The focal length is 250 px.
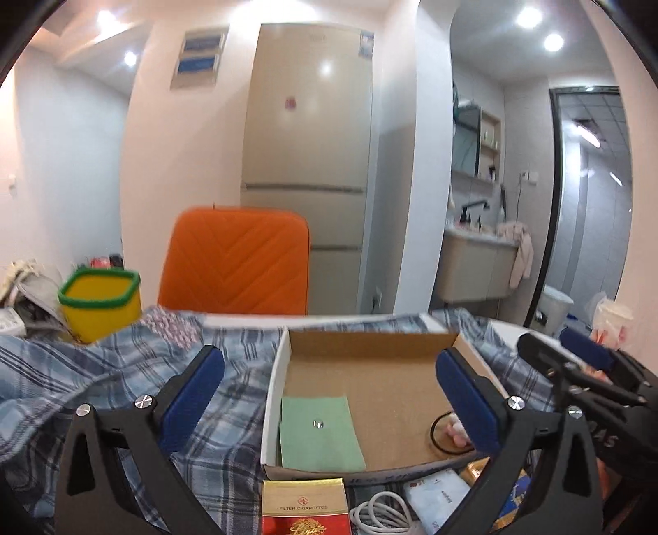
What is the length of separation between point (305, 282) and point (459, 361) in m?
0.384

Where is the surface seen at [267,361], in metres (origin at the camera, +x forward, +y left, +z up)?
(0.302, 0.076, -0.110)

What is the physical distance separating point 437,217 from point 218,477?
4.333 ft

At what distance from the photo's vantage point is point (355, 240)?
1.065m

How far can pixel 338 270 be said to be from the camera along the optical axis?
1.090 metres

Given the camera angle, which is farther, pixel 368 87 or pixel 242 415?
pixel 368 87

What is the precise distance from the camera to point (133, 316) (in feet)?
0.905

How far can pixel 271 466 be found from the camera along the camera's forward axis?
135 millimetres

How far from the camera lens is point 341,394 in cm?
25.5

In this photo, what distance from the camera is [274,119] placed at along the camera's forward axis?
83.6cm

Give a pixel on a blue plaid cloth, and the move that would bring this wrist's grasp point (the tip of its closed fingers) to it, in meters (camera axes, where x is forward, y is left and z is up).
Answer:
(123,371), offset (0.050, 0.207, -0.063)

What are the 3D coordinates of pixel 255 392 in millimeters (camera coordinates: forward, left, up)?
(251, 80, -130)

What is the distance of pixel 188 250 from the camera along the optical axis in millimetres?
494

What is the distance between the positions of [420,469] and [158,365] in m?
0.279

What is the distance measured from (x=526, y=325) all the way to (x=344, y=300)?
1589mm

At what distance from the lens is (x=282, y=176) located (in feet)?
3.008

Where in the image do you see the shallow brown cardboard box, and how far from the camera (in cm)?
(370, 346), 31.1 cm

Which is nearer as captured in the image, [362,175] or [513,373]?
[513,373]

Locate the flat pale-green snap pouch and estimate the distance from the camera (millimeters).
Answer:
(321, 426), 208 millimeters

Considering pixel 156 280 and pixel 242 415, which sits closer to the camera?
pixel 242 415
